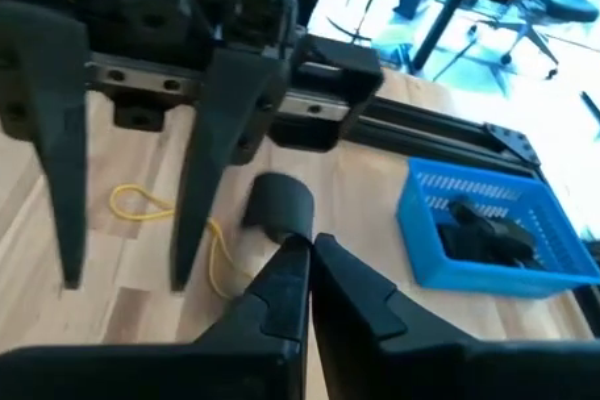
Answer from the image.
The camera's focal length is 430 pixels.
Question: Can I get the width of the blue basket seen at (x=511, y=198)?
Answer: roughly 158 millimetres

